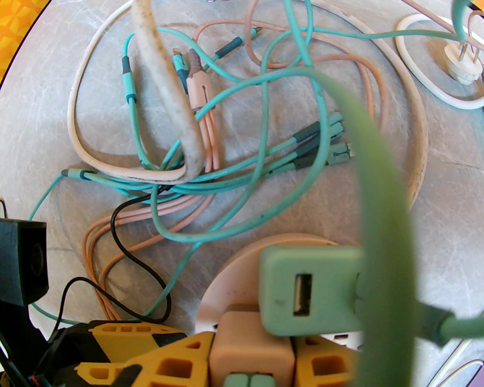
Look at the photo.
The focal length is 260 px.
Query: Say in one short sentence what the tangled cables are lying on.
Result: The tangled cables are lying on a grey, marbled surface.
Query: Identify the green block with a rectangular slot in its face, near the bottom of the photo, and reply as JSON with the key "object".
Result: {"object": "USB port block"}
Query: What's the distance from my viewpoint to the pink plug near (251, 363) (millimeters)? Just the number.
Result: 61
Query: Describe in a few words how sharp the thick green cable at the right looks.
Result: Blurry and out of focus.
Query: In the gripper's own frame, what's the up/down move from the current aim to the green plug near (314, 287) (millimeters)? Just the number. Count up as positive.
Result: 37
